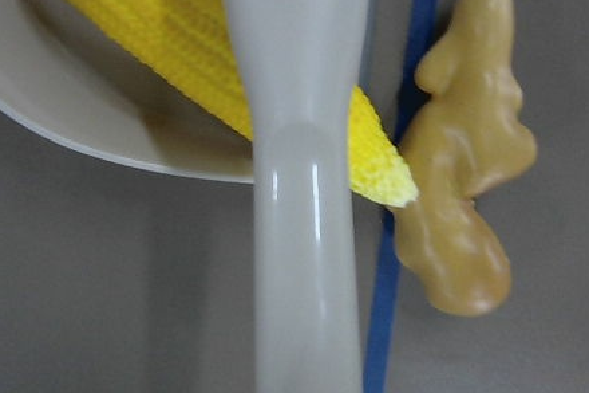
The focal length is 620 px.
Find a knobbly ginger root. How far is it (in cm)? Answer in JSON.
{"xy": [465, 145], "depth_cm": 23.7}
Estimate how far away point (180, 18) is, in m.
0.215
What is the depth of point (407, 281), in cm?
27.5
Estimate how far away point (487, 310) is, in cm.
24.9
